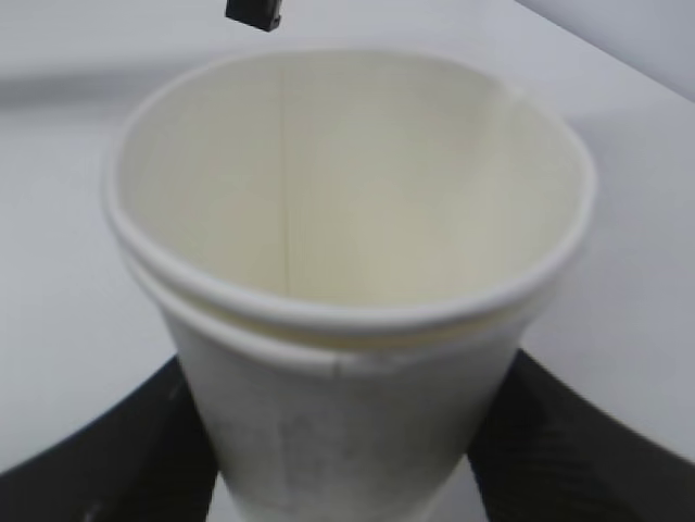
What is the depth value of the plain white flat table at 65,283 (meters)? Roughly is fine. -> 0.25 m.
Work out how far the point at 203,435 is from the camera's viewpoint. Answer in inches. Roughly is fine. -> The depth is 4 in.
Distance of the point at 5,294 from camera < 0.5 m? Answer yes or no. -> Yes
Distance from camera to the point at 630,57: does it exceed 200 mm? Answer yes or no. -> Yes
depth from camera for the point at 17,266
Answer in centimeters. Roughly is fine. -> I'd estimate 26 cm.
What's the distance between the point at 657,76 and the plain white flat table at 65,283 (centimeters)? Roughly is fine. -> Straight line: 46 cm.
